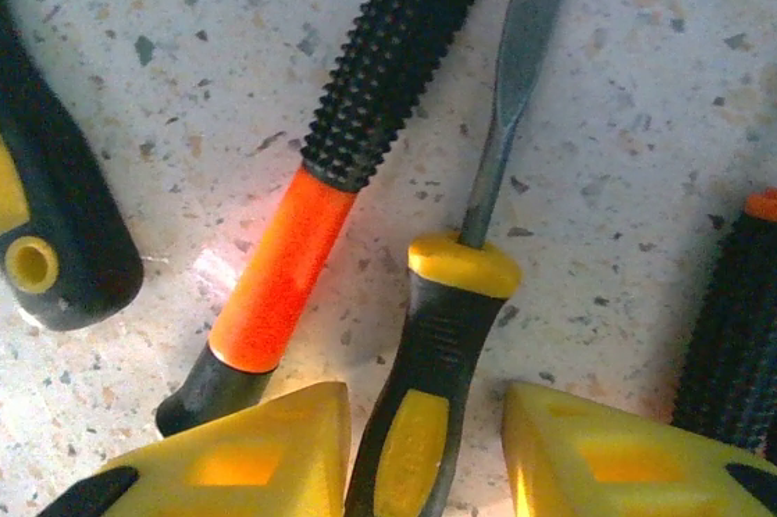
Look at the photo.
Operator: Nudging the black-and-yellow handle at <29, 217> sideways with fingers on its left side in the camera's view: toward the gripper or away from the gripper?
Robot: toward the gripper
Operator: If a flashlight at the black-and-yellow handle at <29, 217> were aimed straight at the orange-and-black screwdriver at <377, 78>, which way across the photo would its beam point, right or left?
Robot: right
